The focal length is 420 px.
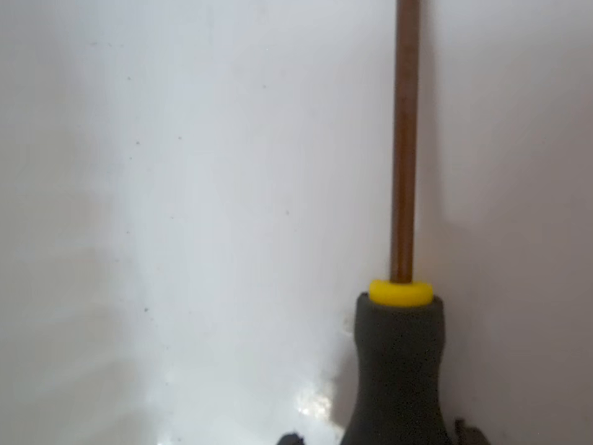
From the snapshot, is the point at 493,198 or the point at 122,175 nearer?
the point at 493,198

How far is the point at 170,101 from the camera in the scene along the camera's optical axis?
4.36 inches

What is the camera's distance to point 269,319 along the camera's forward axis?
109 mm

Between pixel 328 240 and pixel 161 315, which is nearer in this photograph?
pixel 328 240

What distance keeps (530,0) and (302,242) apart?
6.7cm

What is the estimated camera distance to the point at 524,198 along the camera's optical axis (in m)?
0.078

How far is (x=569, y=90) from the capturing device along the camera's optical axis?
0.071 m

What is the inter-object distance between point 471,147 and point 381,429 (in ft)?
0.186

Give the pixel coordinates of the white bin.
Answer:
(35, 188)

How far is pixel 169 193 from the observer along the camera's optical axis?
0.377 ft

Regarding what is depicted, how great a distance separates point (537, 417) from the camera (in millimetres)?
83

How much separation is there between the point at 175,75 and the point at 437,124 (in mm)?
65

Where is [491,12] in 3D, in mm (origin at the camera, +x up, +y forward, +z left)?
(38, 76, -38)

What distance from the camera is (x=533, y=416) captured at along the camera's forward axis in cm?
8.3

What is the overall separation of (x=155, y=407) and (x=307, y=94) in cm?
9.2

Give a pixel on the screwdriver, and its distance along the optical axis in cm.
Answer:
(395,413), 8.1 cm

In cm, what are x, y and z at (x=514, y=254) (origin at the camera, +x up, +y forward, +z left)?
(-0.6, 8.1, -4.6)

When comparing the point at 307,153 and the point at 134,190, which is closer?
the point at 307,153

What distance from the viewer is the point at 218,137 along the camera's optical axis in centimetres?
10.6
